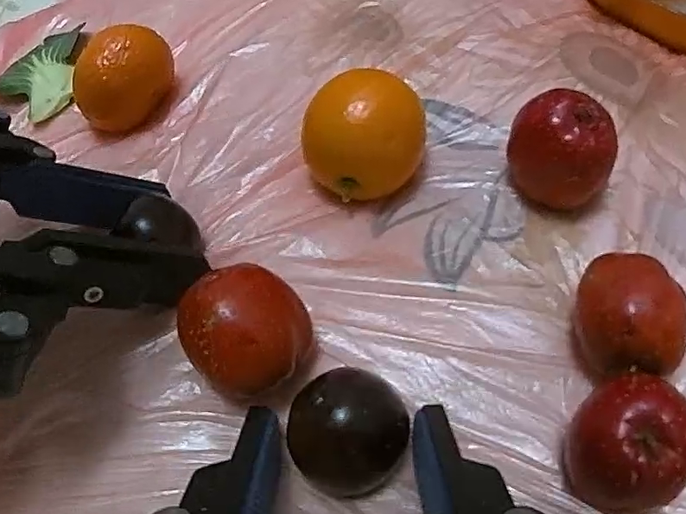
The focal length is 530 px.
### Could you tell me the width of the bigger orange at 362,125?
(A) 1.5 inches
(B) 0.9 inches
A

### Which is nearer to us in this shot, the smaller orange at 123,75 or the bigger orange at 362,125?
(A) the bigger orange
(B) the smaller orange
A

